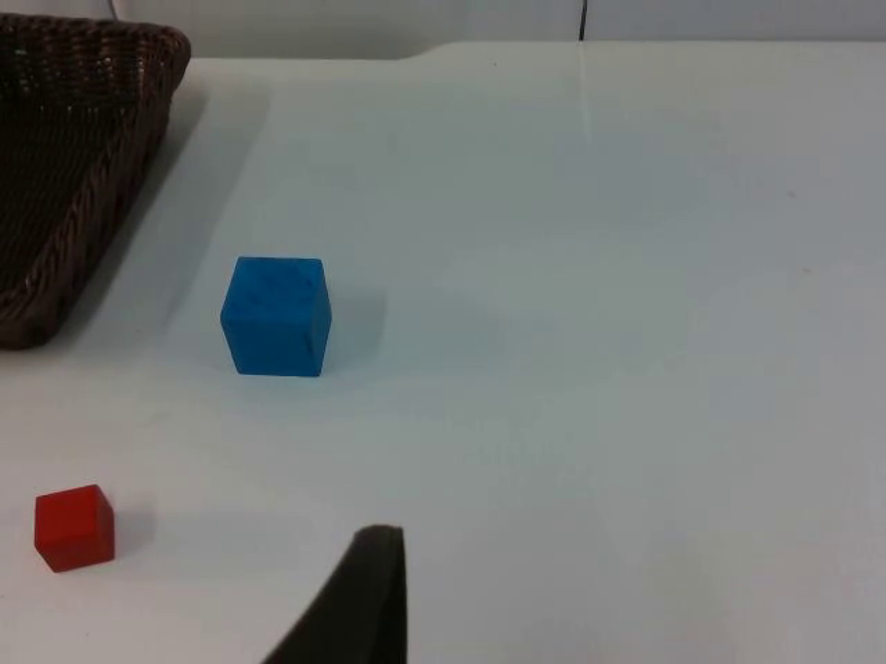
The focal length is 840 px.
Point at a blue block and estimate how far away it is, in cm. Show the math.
Location: (278, 316)
Edge pixels: (275, 257), (275, 375)
Span in pixels = 375 - 257 = 118 px
Real span ≈ 6.9 cm
Distance = focal length × real span / span in pixels = 840 × 6.9 / 118 = 49.1 cm
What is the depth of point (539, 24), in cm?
72.5
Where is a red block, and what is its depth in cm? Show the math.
Location: (74, 526)
Edge pixels: (66, 490), (82, 565)
Span in pixels = √((82 - 66)² + (565 - 490)²) = 77 px
Real span ≈ 3.8 cm
Distance = focal length × real span / span in pixels = 840 × 3.8 / 77 = 41.5 cm
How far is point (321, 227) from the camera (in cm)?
58.3
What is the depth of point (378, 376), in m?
0.498
